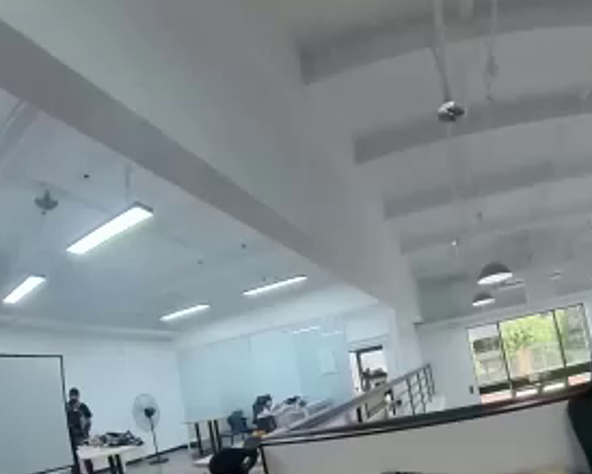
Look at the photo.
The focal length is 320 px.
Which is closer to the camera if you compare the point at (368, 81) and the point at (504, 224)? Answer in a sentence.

In the comparison between the point at (368, 81) and the point at (504, 224), the closer to the camera is the point at (368, 81).

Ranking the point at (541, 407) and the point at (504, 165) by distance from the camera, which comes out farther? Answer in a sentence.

When the point at (541, 407) and the point at (504, 165) are compared by camera distance, the farther is the point at (504, 165).

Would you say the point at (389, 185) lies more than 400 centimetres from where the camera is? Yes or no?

Yes

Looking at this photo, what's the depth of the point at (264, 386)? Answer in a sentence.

The point at (264, 386) has a depth from the camera of 602 centimetres.

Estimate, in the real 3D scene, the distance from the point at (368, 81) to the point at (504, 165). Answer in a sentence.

The point at (368, 81) and the point at (504, 165) are 268 centimetres apart.

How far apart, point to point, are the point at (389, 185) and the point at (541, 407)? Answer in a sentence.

Taking depth into account, the point at (389, 185) and the point at (541, 407) are 428 centimetres apart.

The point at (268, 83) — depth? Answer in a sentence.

The point at (268, 83) has a depth from the camera of 226 centimetres.

